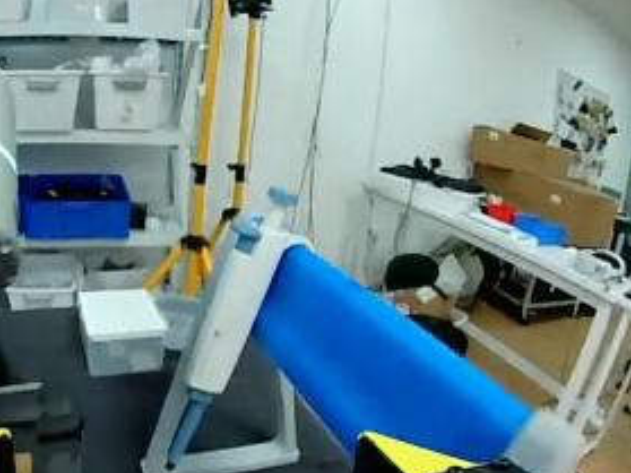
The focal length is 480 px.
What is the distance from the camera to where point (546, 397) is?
2192 millimetres

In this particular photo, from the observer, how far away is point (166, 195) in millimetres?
2362

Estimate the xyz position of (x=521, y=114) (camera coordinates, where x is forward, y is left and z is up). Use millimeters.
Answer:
(3588, -1735, 989)

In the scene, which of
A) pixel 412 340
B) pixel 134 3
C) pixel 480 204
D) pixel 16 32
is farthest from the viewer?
pixel 480 204

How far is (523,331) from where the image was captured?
2915mm

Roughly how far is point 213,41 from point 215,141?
0.786m

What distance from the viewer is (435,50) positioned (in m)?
2.995

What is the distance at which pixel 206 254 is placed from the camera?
73.19 inches

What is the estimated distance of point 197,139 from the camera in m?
1.761

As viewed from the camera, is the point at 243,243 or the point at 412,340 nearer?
the point at 412,340

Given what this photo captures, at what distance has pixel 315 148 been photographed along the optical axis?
269.2cm

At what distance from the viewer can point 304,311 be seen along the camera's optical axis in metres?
0.275

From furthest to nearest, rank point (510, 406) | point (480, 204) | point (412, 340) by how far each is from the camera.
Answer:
point (480, 204) > point (412, 340) > point (510, 406)

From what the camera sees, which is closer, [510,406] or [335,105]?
[510,406]

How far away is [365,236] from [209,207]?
1.044 meters

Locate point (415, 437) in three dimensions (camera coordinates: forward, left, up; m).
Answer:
(0.187, -0.046, -0.082)

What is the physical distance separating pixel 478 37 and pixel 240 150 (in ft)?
7.178

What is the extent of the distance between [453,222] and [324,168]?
1.004 meters

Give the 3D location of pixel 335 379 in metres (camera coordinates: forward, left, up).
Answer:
(0.236, -0.012, -0.071)

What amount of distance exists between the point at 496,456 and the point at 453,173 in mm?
3371

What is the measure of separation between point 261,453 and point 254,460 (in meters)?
0.012

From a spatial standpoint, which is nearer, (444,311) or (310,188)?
(444,311)

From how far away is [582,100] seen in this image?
3.943 metres
